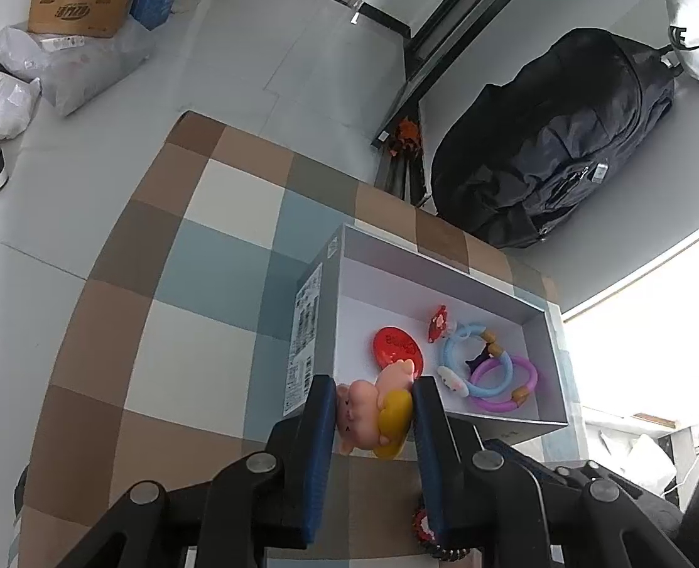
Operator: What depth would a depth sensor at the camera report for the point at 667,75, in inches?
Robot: I'd estimate 14.4 inches.
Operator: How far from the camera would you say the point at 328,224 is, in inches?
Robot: It's about 11.7 inches away.
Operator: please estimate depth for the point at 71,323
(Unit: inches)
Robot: It's roughly 6.5 inches from the lens.
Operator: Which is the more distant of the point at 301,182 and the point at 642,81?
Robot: The point at 642,81 is further.
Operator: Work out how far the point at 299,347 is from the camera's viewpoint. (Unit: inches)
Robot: The depth is 8.2 inches.
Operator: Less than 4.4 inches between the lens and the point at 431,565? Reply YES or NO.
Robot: NO
